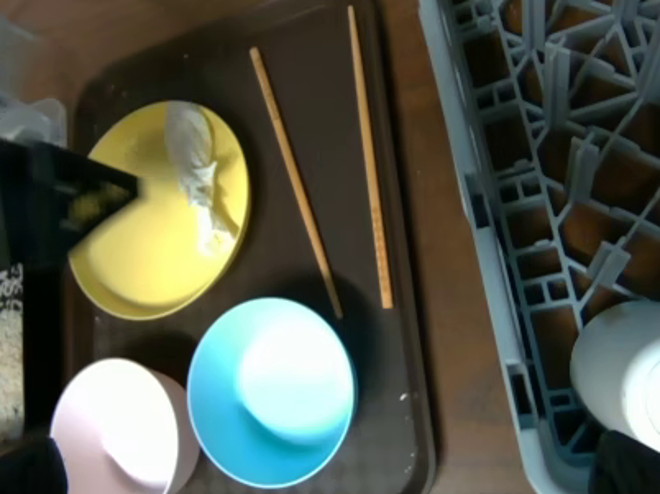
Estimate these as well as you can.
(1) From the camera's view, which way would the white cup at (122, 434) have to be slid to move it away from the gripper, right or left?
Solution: left
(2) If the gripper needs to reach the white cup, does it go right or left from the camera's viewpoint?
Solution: left
